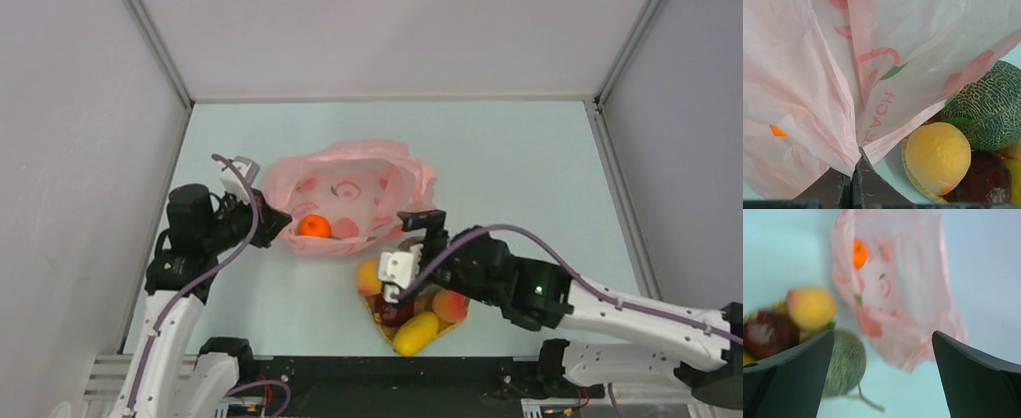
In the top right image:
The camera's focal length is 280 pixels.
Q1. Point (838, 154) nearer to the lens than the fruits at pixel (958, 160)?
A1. Yes

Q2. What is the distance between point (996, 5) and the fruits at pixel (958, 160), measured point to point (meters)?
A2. 0.167 meters

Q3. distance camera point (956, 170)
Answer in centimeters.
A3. 30.4 centimeters

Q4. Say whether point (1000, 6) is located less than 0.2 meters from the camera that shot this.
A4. No

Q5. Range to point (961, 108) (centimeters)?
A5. 34.1 centimeters

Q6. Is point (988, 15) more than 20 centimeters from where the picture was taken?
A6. Yes

